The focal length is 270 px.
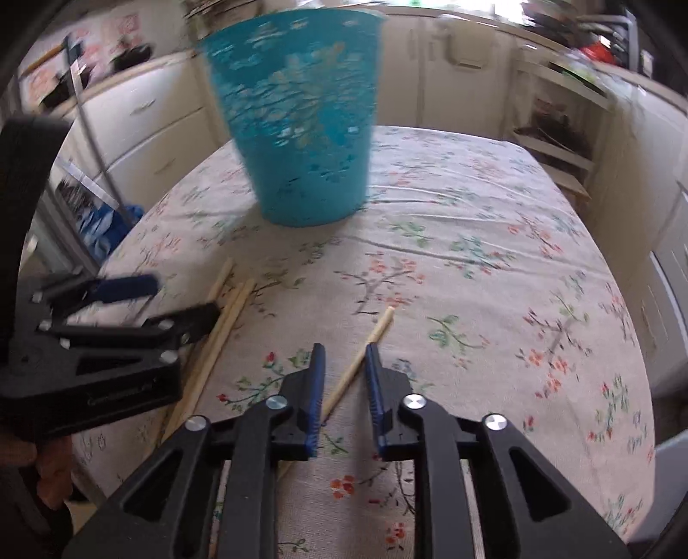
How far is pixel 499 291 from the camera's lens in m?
0.151

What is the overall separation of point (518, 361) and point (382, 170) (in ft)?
0.737

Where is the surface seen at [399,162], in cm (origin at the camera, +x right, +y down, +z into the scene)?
(6.1, -14.2, 27.2)

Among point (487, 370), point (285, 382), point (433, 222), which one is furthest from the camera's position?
point (433, 222)

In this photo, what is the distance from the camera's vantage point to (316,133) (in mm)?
145

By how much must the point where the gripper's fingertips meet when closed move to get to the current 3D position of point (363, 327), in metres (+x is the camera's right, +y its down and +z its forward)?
(0.009, -0.015, 0.014)

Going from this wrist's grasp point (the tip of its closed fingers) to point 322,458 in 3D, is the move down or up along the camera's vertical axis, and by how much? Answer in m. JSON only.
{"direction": "down", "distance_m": 0.038}

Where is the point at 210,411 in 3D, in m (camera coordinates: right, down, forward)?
(-0.070, 0.064, 0.113)

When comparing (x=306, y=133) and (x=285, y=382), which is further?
(x=306, y=133)

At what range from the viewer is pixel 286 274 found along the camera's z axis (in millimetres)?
172

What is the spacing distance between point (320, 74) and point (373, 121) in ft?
0.212

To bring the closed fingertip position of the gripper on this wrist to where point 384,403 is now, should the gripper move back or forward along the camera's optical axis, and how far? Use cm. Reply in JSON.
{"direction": "back", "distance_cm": 4.9}

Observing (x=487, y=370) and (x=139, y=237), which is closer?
(x=487, y=370)

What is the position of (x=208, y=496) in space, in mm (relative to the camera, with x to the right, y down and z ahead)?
(-38, 57, 48)

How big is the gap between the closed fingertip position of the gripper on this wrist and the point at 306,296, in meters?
0.050

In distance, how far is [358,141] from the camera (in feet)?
0.542

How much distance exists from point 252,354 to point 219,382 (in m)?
0.024

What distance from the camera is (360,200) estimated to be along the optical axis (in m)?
0.212

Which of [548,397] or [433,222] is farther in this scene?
[433,222]

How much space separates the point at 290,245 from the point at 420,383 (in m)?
0.131

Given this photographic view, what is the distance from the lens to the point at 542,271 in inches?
6.25

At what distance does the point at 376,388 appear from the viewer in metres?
0.091

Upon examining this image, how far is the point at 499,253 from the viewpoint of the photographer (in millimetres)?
173

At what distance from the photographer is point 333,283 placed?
165mm

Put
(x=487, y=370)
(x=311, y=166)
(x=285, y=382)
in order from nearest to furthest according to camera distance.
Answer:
(x=285, y=382) → (x=487, y=370) → (x=311, y=166)

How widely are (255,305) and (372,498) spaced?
4.93 inches

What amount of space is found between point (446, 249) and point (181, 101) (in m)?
1.485
